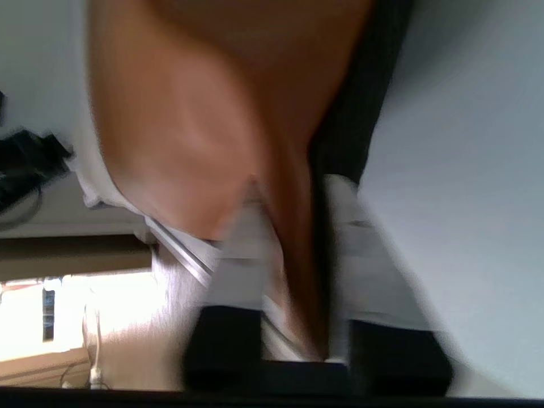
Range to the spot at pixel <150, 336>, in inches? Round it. around 30 inches
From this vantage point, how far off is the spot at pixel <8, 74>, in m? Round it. around 0.47 meters
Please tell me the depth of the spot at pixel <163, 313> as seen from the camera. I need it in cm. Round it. around 69 centimeters
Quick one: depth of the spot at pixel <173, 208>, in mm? around 182 millimeters
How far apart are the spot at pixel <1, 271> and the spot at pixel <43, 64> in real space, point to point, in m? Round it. around 0.39 meters
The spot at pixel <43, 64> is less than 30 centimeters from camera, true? no
